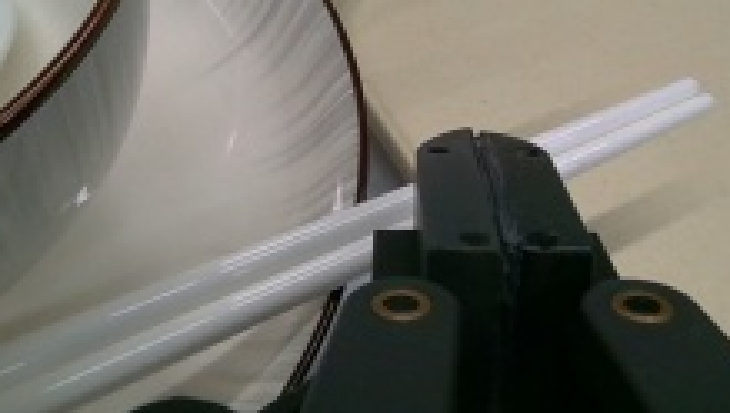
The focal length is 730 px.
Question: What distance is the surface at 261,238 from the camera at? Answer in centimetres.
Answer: 14.2 centimeters

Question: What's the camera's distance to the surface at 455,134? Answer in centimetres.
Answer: 11.1 centimeters

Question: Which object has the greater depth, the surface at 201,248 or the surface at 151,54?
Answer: The surface at 151,54

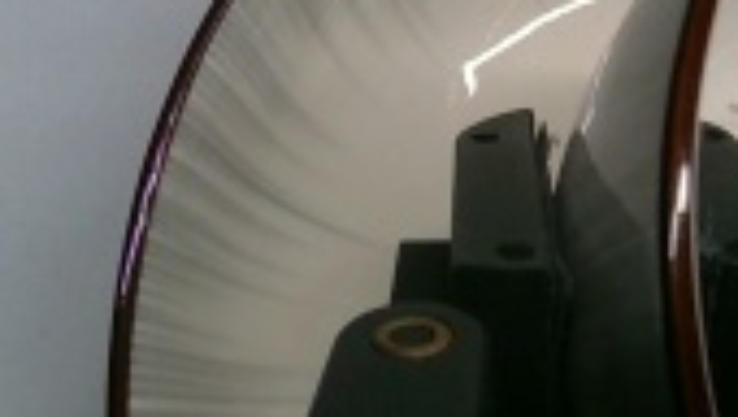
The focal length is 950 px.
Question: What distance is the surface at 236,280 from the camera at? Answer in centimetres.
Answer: 10.7 centimeters

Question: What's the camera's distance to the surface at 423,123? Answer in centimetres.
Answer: 12.8 centimeters

